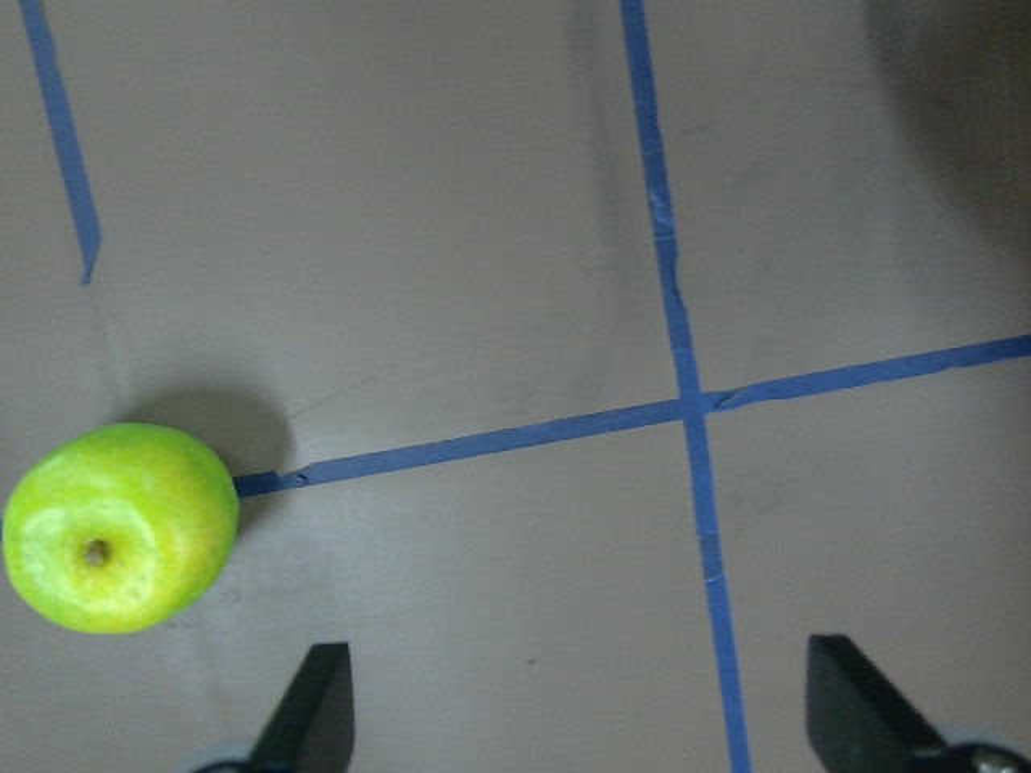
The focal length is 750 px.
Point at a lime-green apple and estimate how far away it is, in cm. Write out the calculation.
Position in the image: (120, 527)
Edges: (120, 424), (120, 632)
Size in pixels = 632 - 424 = 208 px
Real size ≈ 7.9 cm
Distance from the camera = focal length × real size / size in pixels = 750 × 7.9 / 208 = 28.5 cm
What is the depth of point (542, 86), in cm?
31.4
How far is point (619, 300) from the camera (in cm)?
33.0
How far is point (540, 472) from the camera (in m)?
0.341
